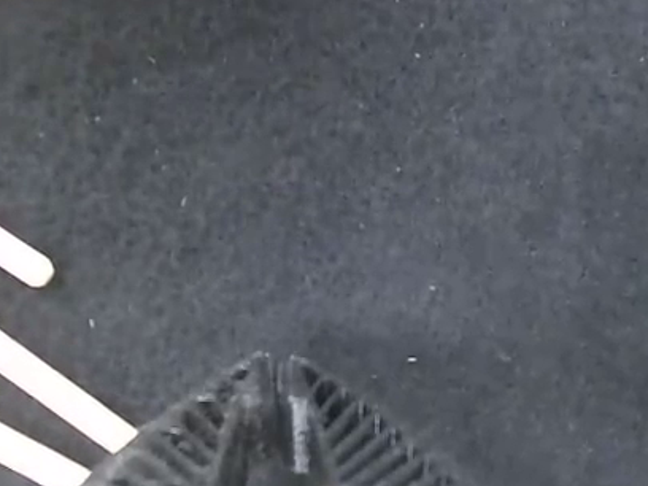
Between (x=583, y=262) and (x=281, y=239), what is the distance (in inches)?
2.72

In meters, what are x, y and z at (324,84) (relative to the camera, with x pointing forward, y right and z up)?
(0.160, 0.000, 0.035)

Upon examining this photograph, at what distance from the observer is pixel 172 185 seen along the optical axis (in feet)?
0.51

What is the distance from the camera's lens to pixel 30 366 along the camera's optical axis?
0.476 ft

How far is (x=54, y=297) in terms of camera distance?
0.15m

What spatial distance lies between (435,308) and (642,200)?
5.6 centimetres

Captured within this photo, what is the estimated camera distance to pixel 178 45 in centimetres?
15.8

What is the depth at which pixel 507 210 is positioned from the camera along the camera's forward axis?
0.529 ft

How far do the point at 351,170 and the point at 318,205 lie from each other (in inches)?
0.43

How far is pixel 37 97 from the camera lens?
0.503 ft

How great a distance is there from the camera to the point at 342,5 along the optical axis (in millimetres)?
163

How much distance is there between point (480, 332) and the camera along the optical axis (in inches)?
6.16

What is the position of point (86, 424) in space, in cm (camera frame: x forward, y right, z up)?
(14.5, -4.8, -3.7)

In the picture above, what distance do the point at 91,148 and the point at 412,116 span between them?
0.07 metres

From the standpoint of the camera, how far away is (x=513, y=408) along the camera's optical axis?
155mm

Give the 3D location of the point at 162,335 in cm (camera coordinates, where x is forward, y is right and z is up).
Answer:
(14.9, -3.3, -1.9)

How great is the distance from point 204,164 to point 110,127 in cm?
2.0

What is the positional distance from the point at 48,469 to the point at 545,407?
105mm
